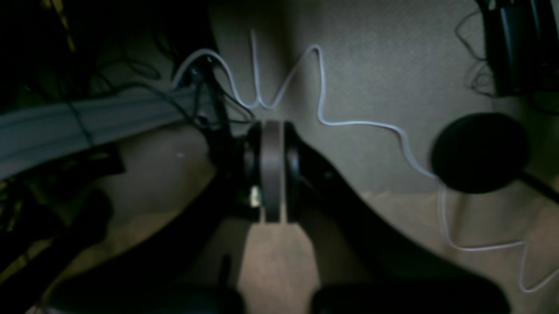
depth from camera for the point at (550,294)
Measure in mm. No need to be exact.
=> The point at (550,294) sits about 283 millimeters away.
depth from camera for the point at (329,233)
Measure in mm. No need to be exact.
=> The point at (329,233) sits about 70 millimeters away.
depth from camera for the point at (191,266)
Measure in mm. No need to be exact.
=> The point at (191,266) sits about 49 millimeters away.
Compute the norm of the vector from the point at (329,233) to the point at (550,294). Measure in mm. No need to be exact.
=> roughly 408 millimeters
